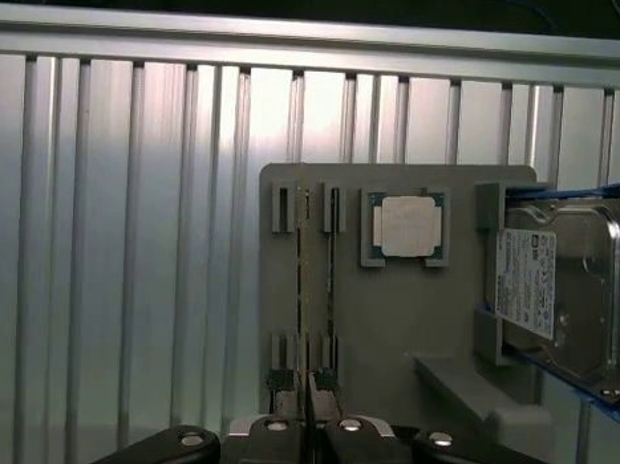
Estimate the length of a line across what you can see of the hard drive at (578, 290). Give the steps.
Actual size ~ 10.1 cm
Edge pixels: (576, 386), (580, 199)
Size in the image = sqrt((580 - 576)**2 + (386 - 199)**2) = 187 px
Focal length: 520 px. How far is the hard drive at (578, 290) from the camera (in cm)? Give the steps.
Distance from the camera = focal length * actual size / size in the image = 520 * 10.1 / 187 = 28.1 cm
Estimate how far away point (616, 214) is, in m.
0.250
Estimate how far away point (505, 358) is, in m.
0.355
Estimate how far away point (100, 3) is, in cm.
122.0
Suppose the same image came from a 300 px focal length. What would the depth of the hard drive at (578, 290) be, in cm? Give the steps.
Distance from the camera = focal length * actual size / size in the image = 300 * 10.1 / 187 = 16.2 cm
